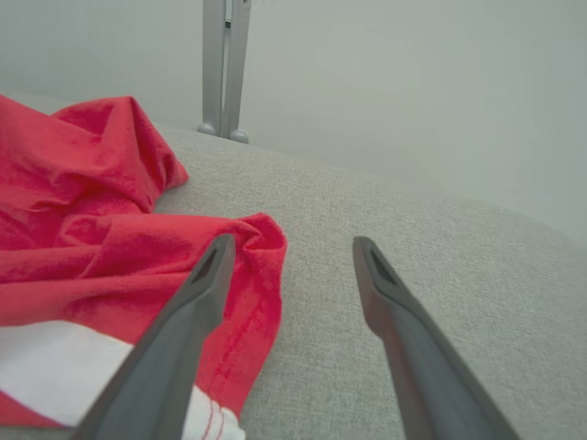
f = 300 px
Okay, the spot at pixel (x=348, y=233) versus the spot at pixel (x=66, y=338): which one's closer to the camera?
spot at pixel (x=66, y=338)
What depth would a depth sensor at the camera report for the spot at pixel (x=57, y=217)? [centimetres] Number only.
16.0
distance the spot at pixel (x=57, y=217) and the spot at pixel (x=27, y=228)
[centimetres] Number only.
1.5
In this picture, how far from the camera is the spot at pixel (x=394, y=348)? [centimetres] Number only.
7.5
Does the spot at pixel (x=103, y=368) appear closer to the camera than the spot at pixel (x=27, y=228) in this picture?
yes
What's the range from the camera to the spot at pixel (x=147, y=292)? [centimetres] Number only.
13.3
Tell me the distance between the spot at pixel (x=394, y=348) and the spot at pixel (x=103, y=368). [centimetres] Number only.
11.5
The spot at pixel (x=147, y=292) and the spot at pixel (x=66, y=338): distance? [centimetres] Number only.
3.6
